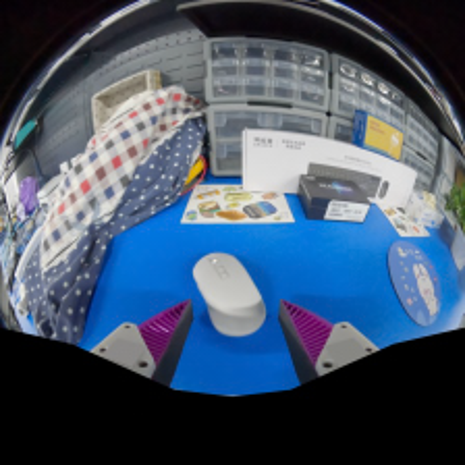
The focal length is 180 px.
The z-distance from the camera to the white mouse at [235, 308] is 0.178m.
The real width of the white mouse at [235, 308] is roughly 0.053m.
